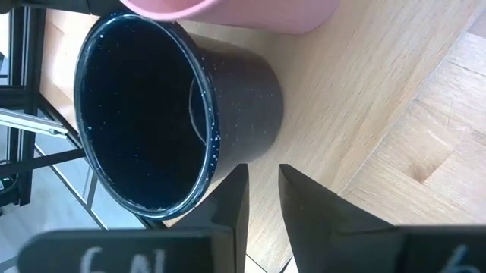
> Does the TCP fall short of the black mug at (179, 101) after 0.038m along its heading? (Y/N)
Y.
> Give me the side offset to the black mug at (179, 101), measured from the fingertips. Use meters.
My estimate is 0.059m left.
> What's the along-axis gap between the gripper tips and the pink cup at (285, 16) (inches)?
About 1.4in, forward only.
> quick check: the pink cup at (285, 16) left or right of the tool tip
From what I can see, right.
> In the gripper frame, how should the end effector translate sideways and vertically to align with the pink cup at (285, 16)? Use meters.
The gripper should go 0.010m right and 0.068m up.
